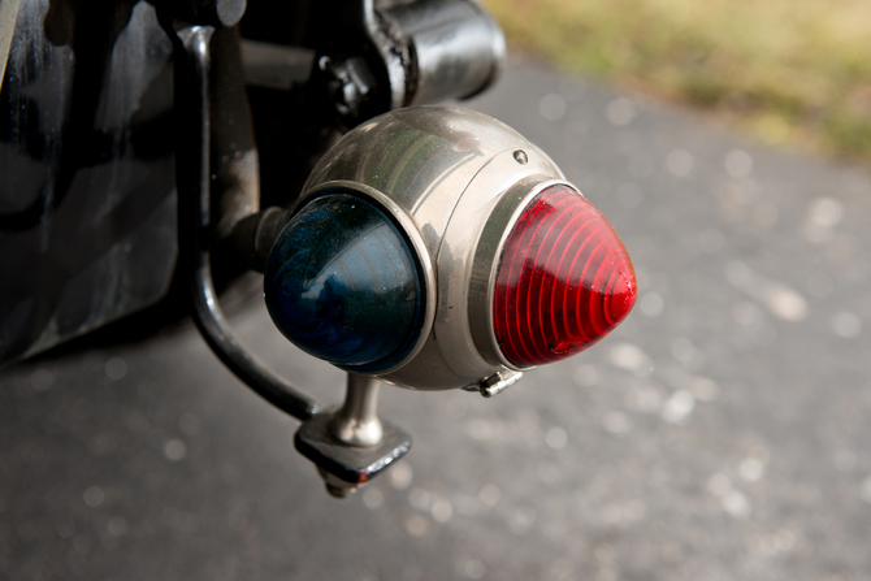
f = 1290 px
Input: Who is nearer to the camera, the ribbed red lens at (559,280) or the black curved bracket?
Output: The ribbed red lens sits closer.
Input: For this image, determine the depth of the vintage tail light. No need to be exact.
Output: About 41 cm from the camera.
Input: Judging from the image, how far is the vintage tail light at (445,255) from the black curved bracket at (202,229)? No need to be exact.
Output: Somewhere around 12 cm.
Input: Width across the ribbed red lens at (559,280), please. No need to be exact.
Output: Probably around 5 cm.
